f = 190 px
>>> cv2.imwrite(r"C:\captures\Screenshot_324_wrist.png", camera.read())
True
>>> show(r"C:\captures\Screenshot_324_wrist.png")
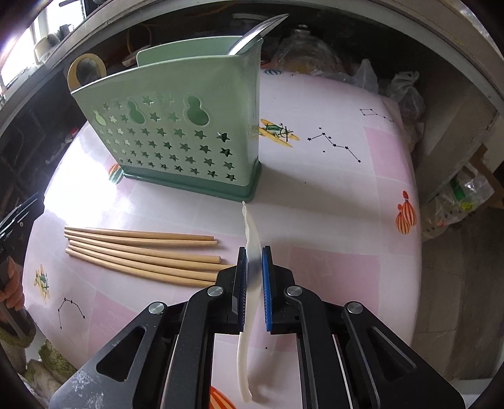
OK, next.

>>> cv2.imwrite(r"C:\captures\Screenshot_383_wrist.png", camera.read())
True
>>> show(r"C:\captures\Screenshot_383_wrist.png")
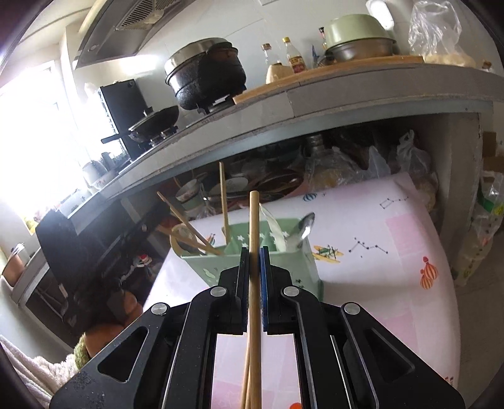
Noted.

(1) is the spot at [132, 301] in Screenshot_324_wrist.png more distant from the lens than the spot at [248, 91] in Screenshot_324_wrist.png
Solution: yes
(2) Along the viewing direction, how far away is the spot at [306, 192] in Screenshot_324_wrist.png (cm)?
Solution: 20.0 cm
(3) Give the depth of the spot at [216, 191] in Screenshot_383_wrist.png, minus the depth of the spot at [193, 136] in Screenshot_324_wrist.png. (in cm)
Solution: 76.8 cm
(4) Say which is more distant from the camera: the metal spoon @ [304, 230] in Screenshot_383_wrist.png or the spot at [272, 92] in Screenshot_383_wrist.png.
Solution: the spot at [272, 92] in Screenshot_383_wrist.png
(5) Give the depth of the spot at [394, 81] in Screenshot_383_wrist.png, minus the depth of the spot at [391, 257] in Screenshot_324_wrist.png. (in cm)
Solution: 6.6 cm
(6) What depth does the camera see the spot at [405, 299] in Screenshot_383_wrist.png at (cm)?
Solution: 19.6 cm
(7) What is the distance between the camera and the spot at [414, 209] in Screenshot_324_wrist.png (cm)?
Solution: 18.5 cm
